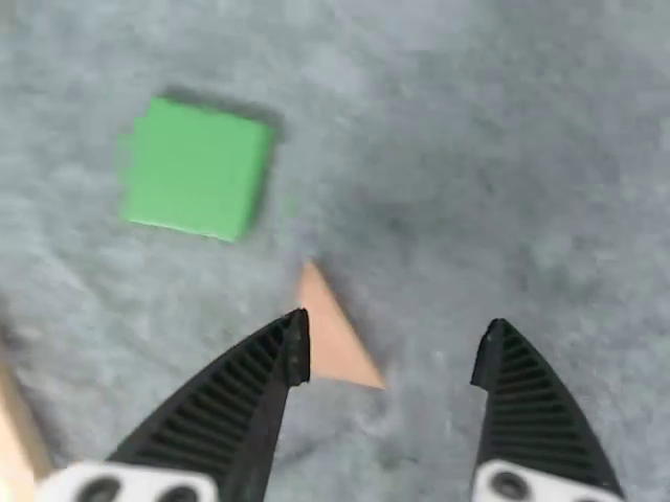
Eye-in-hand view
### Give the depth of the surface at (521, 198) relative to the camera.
In camera coordinates, the surface at (521, 198) has a depth of 15.2 cm.

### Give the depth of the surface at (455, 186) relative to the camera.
In camera coordinates, the surface at (455, 186) has a depth of 15.0 cm.

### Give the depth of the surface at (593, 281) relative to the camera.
In camera coordinates, the surface at (593, 281) has a depth of 15.8 cm.

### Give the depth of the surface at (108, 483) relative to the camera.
In camera coordinates, the surface at (108, 483) has a depth of 7.2 cm.

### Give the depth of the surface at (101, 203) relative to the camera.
In camera coordinates, the surface at (101, 203) has a depth of 14.7 cm.

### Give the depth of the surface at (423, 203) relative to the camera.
In camera coordinates, the surface at (423, 203) has a depth of 15.1 cm.

